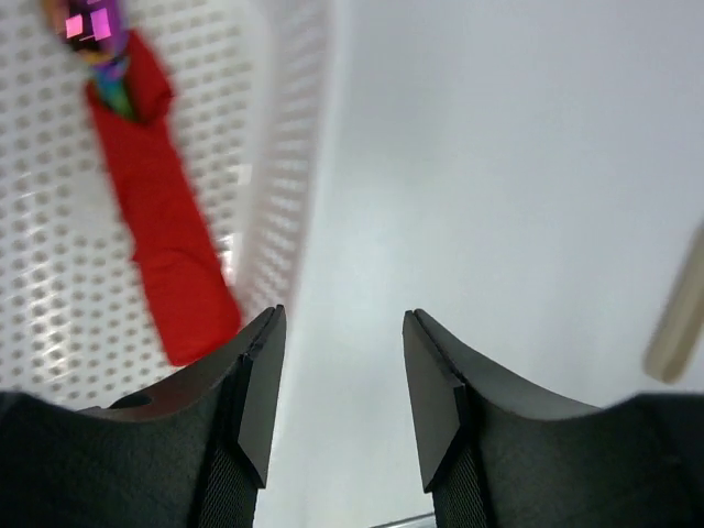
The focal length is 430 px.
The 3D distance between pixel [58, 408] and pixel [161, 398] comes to four centimetres.
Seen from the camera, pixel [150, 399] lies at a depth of seven centimetres.
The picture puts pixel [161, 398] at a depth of seven centimetres.
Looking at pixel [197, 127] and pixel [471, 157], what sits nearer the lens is pixel [197, 127].
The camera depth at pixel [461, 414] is eight centimetres.
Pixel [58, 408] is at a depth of four centimetres.
